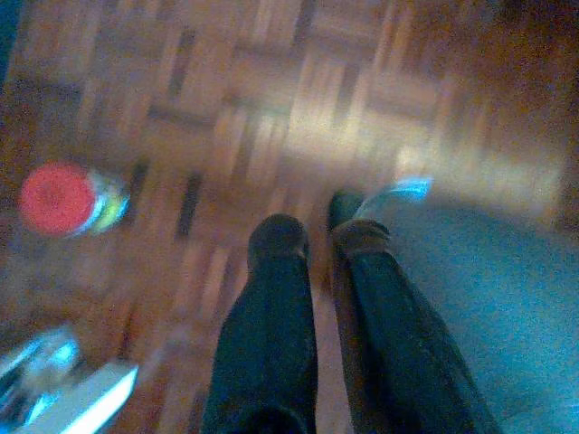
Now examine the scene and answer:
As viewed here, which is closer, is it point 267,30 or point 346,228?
point 346,228

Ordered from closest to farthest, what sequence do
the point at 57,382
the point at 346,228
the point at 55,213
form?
the point at 346,228 → the point at 55,213 → the point at 57,382

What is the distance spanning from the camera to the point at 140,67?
65.1 centimetres

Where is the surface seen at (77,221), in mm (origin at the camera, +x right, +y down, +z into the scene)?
(-302, 6, 519)

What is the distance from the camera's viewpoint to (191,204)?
2.092 ft

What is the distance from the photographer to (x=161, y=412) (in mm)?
638

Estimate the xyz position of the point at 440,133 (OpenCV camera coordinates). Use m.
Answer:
(0.262, -0.146, 0.632)

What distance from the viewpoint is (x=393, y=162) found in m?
0.635

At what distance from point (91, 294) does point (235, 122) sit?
0.394 metres

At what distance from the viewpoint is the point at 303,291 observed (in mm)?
73

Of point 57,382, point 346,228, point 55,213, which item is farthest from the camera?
point 57,382

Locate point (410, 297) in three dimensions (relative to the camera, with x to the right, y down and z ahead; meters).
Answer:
(0.021, 0.014, 0.064)

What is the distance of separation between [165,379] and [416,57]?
2.353ft

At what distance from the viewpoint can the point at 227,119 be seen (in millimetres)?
634

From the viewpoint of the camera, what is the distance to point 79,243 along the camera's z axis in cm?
64.1

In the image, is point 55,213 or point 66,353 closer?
point 55,213

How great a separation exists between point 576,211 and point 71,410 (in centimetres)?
86.6

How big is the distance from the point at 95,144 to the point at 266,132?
0.305m

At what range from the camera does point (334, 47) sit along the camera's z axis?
63.3cm

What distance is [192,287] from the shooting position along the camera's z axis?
2.098ft

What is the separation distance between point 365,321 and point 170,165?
625mm

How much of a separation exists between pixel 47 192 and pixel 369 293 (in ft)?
1.885
